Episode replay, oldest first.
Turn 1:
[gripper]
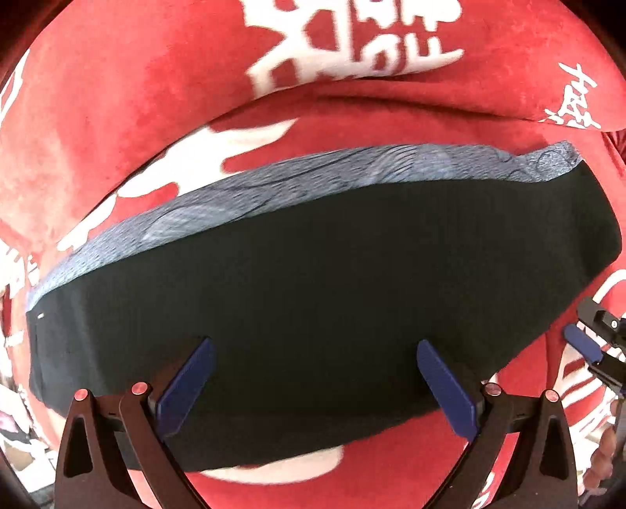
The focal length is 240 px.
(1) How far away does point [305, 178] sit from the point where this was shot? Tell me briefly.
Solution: Around 17.1 centimetres.
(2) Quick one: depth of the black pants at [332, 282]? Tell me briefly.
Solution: Looks like 15.7 centimetres.
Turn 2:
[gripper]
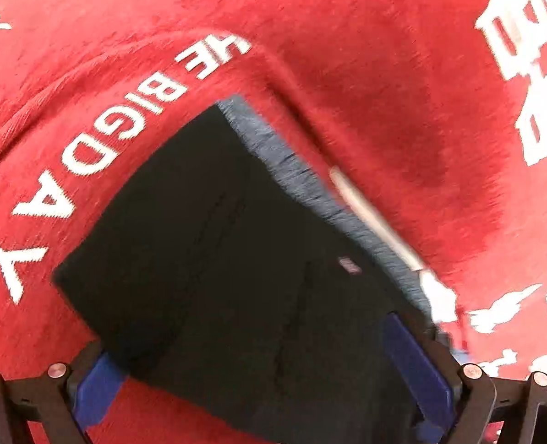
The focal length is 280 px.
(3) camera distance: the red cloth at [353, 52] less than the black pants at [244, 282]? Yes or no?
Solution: no
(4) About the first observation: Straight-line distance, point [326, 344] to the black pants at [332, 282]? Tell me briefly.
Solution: My estimate is 4.1 centimetres.
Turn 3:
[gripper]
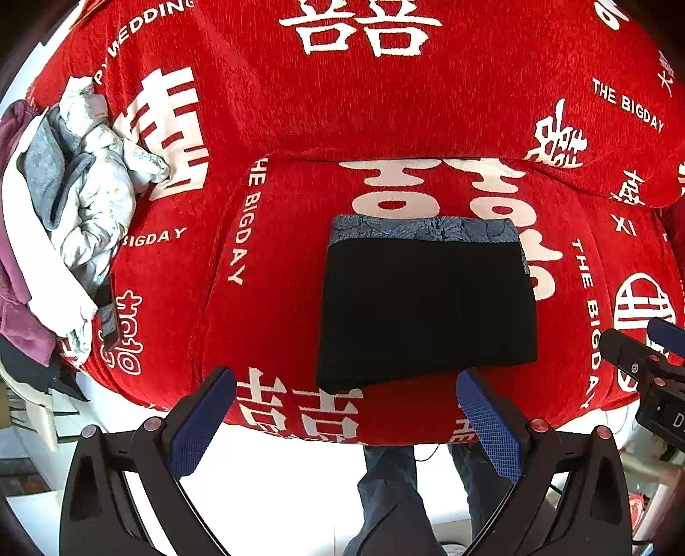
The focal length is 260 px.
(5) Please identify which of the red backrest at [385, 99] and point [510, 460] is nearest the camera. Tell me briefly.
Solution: point [510, 460]
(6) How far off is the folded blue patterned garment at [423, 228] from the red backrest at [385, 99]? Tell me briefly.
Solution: Best guess: 23.5 centimetres.
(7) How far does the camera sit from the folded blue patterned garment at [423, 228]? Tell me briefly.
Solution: Close to 30.9 centimetres.
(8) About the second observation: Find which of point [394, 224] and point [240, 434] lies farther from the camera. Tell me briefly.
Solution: Point [394, 224] sits farther back.
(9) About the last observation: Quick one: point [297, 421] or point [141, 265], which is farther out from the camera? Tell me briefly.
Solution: Farther: point [141, 265]
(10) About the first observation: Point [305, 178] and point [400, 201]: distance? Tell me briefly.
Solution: Estimated: 7.2 centimetres.
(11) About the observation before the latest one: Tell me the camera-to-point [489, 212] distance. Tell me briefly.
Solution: 26.5 centimetres from the camera.
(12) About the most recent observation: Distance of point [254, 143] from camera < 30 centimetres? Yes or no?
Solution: no
